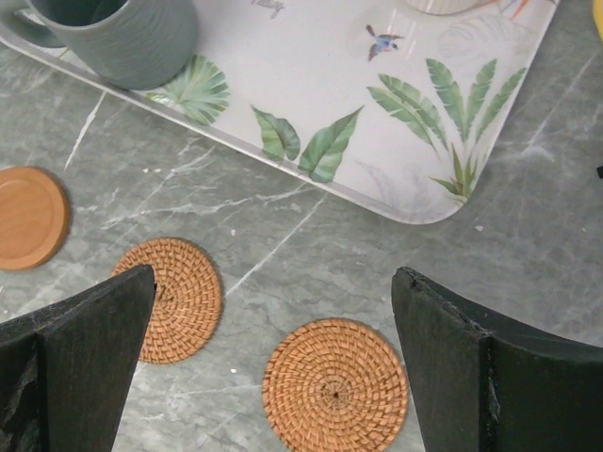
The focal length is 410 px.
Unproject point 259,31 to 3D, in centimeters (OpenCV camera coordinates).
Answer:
(-3.6, -16.4, 34.1)

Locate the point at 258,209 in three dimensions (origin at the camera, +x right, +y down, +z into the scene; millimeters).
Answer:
(-35, -13, 330)

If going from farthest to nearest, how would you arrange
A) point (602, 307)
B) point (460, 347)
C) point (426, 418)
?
point (602, 307), point (426, 418), point (460, 347)

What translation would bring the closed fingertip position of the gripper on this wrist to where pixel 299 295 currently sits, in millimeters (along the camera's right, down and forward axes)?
(9, 36, 171)

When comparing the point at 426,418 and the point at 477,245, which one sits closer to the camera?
the point at 426,418

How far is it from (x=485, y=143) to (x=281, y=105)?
160 millimetres

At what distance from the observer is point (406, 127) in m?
0.324

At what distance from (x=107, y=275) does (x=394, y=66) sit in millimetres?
290

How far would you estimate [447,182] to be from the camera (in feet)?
1.045

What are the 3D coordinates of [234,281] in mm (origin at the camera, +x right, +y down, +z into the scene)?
(-54, 44, 325)

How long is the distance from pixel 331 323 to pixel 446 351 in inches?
8.54

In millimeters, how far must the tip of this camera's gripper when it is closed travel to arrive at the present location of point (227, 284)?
185

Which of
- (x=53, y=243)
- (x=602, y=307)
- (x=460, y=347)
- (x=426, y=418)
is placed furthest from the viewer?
(x=53, y=243)

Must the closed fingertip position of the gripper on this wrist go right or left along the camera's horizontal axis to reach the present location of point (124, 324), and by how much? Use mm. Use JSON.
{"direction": "left", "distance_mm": 43}

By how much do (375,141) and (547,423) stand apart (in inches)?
11.02

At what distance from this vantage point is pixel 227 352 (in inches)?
12.54

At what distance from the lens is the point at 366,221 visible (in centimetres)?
32.3

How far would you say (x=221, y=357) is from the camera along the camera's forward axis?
12.54 inches

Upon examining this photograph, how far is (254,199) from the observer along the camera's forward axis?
33.2cm

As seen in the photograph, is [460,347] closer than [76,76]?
Yes

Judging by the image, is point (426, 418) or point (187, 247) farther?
point (187, 247)

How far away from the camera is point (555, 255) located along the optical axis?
0.310 m

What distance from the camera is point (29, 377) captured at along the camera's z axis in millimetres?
77

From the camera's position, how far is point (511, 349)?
0.072m

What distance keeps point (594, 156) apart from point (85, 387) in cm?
36.5

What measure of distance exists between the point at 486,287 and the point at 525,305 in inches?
1.18

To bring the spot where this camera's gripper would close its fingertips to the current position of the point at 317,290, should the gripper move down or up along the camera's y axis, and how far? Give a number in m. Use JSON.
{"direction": "down", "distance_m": 0.032}
